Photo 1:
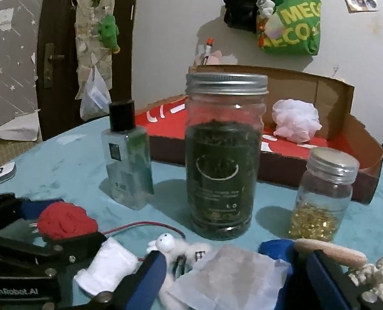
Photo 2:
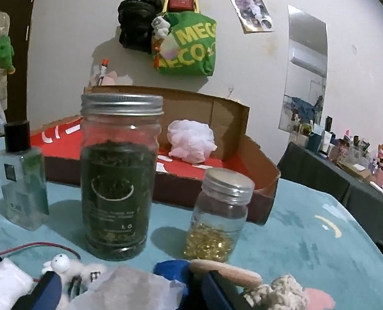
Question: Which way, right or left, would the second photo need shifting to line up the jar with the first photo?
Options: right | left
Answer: right

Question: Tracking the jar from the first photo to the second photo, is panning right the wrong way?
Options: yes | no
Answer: yes

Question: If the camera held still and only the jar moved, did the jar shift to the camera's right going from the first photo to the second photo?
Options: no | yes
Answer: no

